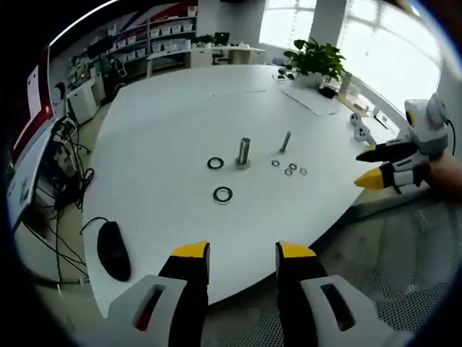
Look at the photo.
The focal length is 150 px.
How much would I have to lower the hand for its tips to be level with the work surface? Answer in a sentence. The tool tip's height over the work surface is 11.9 centimeters.
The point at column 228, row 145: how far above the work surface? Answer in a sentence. Measured up from the work surface, the point at column 228, row 145 is at 0.0 centimeters.
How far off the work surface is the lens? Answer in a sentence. The lens's height over the work surface is 24.8 centimeters.
